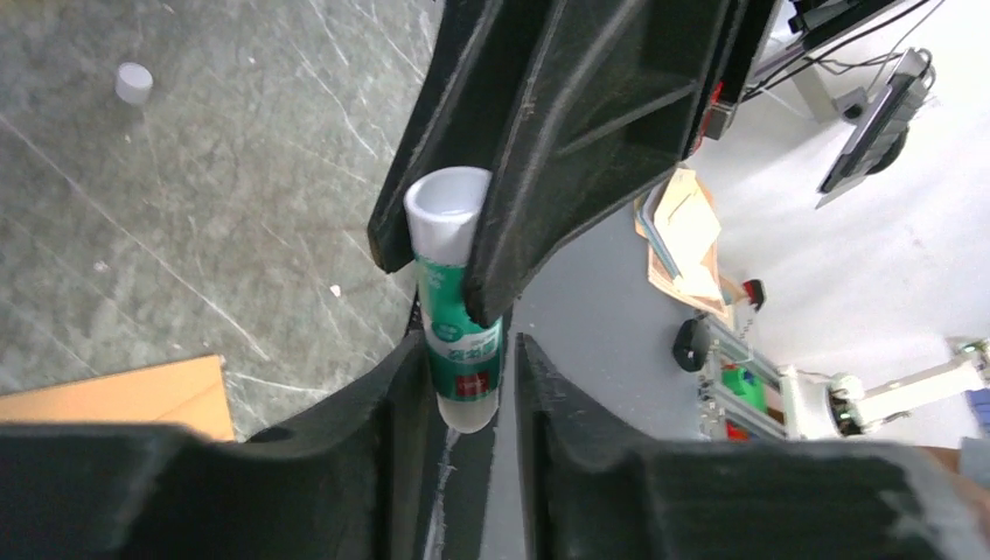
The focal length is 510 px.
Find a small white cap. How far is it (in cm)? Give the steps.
Location: (136, 81)
Edge pixels: (128, 103), (138, 65)
Size in pixels = sqrt((138 - 128)**2 + (103 - 65)**2) = 39 px
Physical size ~ 2.8 cm
Depth = focal length * physical size / size in pixels = 510 * 2.8 / 39 = 36.6 cm
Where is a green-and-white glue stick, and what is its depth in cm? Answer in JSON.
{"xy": [445, 197], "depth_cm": 9.8}
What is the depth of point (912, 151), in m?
1.075
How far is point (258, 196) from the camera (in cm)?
40.8
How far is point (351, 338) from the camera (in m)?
0.424
